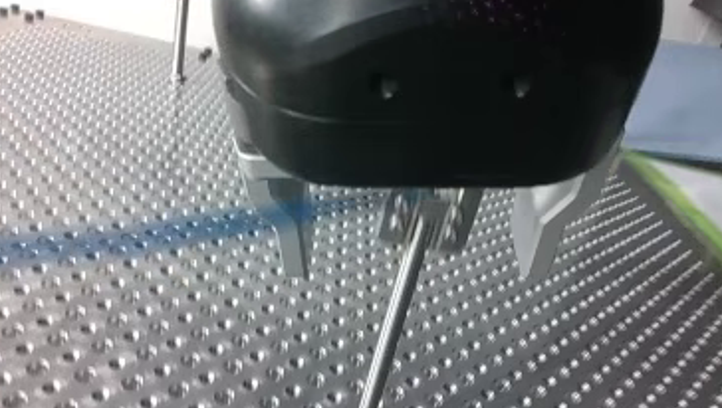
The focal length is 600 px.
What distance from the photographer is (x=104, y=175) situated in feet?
1.411

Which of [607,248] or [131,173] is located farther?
[607,248]

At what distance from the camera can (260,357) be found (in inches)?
11.63

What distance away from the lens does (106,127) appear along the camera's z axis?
19.95 inches

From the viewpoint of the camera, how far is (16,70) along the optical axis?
0.579 m

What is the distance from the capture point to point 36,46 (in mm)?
661

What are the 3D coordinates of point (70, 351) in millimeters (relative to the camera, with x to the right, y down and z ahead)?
(-131, 67, 272)

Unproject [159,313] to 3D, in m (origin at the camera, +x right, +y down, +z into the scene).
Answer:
(-0.103, 0.056, 0.307)

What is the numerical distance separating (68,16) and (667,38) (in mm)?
1152

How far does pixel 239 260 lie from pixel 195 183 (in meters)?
0.106

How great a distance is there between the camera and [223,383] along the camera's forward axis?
0.899ft

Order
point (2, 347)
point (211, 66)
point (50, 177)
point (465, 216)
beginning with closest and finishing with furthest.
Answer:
point (465, 216)
point (2, 347)
point (50, 177)
point (211, 66)

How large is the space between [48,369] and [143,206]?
0.161m

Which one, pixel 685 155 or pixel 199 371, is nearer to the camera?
pixel 199 371

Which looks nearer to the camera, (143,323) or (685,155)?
(143,323)

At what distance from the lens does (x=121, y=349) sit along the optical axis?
0.279 m

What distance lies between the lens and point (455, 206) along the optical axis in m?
0.204

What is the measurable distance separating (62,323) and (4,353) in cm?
2.9

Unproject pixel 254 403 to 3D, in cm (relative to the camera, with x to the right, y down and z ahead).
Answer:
(-4.8, 8.9, 26.7)

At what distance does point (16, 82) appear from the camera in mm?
554

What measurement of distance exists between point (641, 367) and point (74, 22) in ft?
2.499

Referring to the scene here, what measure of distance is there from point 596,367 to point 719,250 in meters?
0.302

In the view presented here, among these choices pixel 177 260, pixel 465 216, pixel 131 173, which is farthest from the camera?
pixel 131 173
